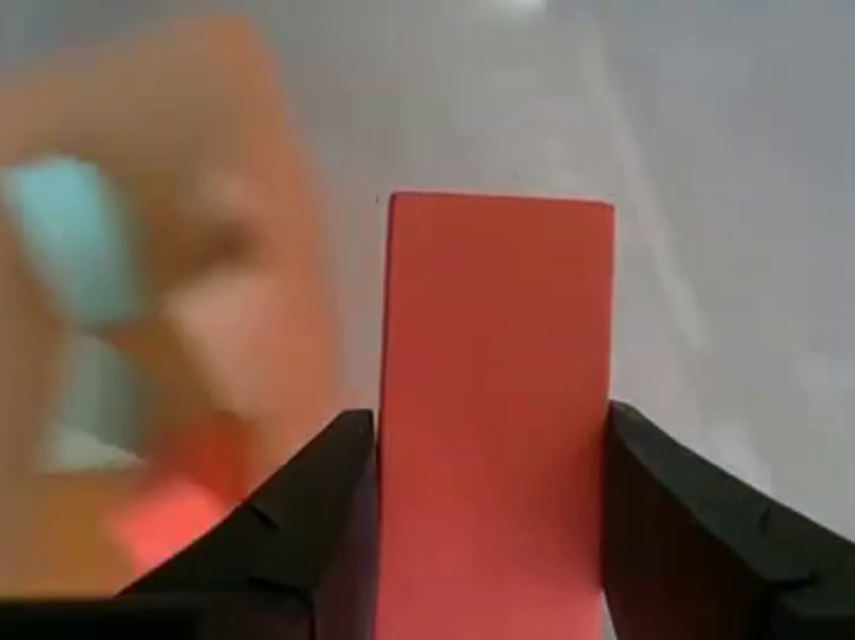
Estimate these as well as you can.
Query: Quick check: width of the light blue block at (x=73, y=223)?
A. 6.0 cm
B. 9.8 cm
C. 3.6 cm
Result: C. 3.6 cm
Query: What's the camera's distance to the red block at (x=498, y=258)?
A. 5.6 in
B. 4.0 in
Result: B. 4.0 in
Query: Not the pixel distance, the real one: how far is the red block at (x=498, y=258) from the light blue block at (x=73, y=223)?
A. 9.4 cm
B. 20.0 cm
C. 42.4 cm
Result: B. 20.0 cm
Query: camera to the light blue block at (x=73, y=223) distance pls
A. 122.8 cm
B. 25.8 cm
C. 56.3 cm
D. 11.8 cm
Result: B. 25.8 cm
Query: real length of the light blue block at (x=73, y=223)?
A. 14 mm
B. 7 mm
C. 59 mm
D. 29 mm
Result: C. 59 mm
